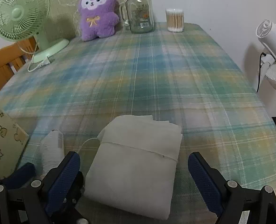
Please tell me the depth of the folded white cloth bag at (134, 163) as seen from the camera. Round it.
~4 inches

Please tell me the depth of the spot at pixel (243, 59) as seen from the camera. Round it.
~21 inches

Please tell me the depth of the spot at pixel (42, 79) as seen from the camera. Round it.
~12 inches

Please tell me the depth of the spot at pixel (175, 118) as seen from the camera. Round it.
~7 inches

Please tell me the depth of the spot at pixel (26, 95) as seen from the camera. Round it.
~11 inches

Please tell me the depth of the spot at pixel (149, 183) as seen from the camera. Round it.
~4 inches

